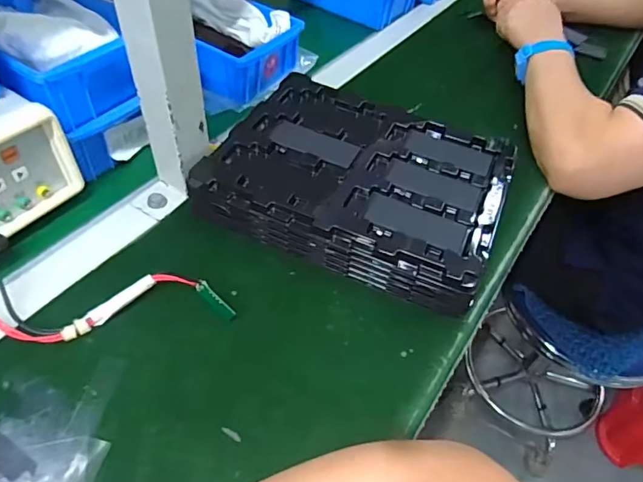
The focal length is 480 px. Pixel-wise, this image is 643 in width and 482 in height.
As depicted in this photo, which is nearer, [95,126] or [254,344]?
[254,344]

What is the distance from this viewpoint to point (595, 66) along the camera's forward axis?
2.473 ft

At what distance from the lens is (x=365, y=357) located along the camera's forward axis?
1.275ft

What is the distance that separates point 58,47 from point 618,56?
783mm

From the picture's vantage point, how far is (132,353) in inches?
14.53

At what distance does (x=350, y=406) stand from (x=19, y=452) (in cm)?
22.9

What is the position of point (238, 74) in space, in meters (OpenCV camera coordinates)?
(-0.098, -0.196, 0.571)

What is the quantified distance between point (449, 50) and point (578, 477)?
92.9 cm

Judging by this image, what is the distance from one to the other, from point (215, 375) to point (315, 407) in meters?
0.080

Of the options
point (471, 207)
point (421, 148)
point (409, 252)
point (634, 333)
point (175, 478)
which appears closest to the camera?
point (175, 478)

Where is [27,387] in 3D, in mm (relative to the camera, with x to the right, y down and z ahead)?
(-216, 109, 355)

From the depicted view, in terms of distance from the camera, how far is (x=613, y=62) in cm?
74.1

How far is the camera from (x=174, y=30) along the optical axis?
37.2 centimetres

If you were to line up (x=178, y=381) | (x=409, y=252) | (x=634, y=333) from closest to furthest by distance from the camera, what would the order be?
1. (x=178, y=381)
2. (x=409, y=252)
3. (x=634, y=333)

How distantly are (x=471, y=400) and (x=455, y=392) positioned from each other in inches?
1.46

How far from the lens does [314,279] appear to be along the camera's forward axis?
1.430ft

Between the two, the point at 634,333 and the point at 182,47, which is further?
the point at 634,333

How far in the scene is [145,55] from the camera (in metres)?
0.381

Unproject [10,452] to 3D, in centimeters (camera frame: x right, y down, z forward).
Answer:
(-20.9, 14.3, 32.4)

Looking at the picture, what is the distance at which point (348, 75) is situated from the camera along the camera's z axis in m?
0.667

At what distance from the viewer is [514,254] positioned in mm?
476

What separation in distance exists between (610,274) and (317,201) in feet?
1.551

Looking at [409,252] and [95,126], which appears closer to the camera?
[409,252]
